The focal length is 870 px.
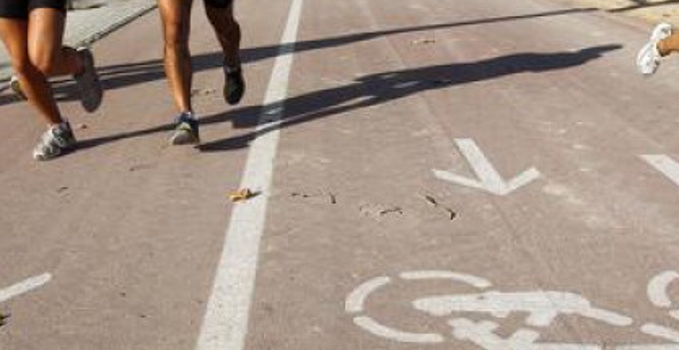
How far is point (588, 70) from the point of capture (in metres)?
7.65

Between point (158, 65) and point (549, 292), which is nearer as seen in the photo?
point (549, 292)

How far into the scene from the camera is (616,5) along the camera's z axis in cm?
1347

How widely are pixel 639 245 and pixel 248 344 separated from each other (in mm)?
1753

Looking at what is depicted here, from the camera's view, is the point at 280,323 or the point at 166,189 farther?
the point at 166,189

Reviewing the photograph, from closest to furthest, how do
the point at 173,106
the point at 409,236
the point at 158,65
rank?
the point at 409,236 < the point at 173,106 < the point at 158,65

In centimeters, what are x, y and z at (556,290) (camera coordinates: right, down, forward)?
(81, 43, 328)

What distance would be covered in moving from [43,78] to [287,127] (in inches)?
62.4

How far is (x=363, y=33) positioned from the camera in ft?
34.7

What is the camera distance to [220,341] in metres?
2.99

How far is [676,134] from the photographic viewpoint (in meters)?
5.45

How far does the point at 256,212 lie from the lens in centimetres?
425

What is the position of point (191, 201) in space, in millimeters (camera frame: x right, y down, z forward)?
(-752, 132, 4446)

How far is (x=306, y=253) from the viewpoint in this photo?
372cm

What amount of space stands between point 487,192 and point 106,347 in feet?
7.12

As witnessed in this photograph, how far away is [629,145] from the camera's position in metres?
5.23

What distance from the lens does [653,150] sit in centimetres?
511

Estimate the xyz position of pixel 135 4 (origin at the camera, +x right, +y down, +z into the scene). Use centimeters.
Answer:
(-370, -311, 1577)

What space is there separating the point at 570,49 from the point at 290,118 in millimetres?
3924

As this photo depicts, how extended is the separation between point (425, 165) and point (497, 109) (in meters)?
1.51

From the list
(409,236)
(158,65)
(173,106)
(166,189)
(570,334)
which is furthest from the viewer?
(158,65)

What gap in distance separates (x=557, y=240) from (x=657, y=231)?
1.51ft

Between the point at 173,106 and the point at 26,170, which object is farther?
the point at 173,106
